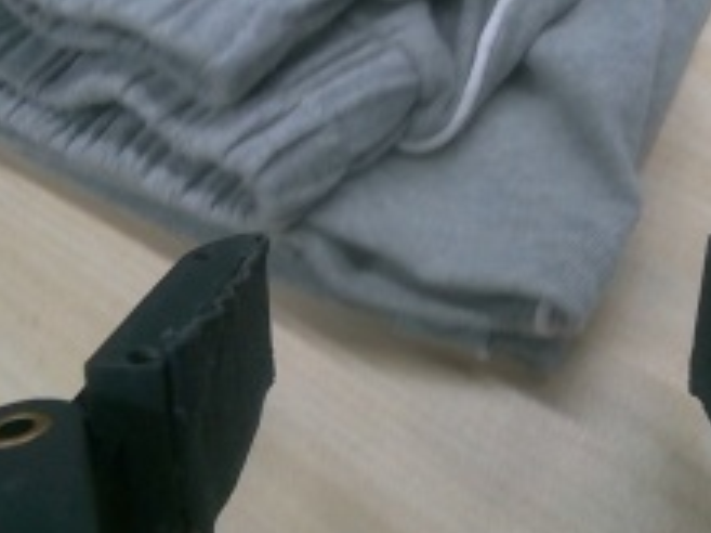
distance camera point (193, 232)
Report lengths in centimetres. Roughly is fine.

16

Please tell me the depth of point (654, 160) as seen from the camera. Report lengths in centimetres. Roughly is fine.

14

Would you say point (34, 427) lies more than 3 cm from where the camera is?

yes

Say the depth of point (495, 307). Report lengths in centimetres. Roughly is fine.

12

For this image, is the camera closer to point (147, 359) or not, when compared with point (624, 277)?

yes

